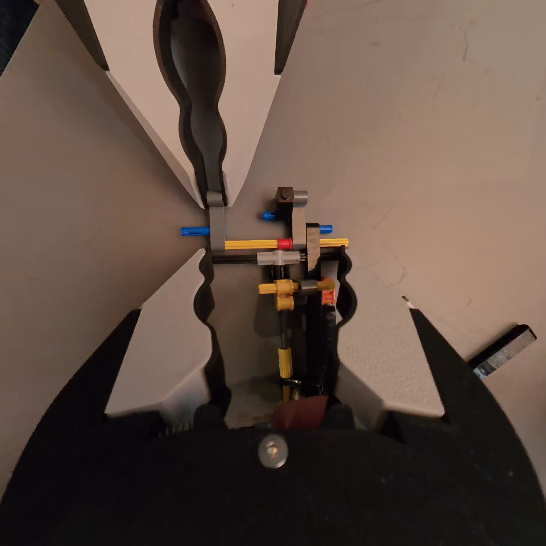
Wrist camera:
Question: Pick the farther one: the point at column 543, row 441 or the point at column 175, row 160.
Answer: The point at column 543, row 441

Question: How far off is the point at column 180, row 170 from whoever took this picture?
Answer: 121 mm

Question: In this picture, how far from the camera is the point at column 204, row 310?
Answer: 100 mm

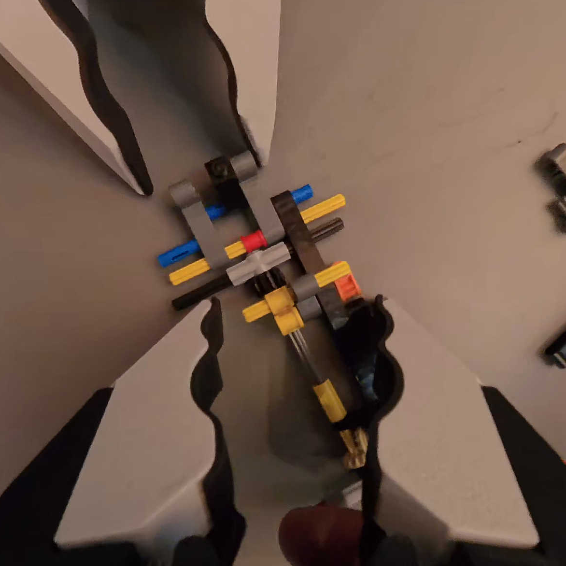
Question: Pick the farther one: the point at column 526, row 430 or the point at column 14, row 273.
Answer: The point at column 14, row 273

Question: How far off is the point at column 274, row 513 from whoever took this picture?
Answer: 150 mm

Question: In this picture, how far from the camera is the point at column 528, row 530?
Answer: 55 mm

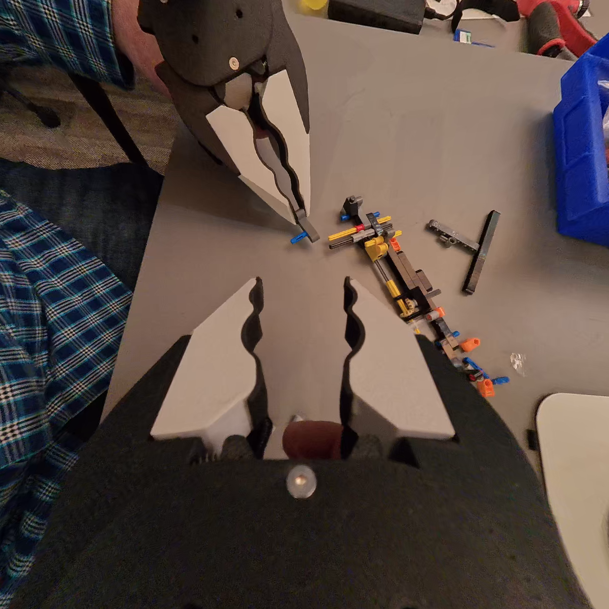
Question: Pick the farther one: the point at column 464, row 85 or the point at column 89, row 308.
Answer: The point at column 464, row 85

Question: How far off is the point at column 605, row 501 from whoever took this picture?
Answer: 207 mm

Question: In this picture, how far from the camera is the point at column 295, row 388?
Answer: 212 mm

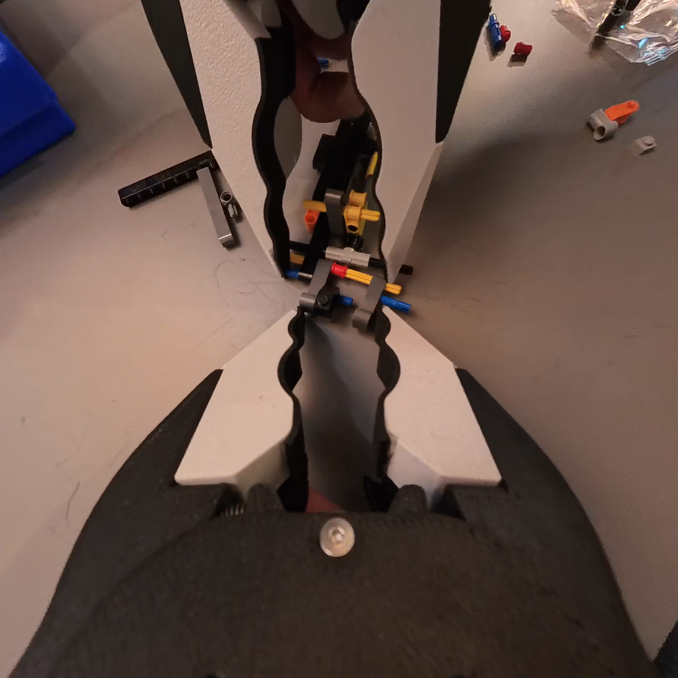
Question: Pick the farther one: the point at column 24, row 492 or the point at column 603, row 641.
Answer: The point at column 24, row 492

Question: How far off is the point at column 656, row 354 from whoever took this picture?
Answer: 141 mm

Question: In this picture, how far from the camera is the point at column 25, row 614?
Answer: 132 mm

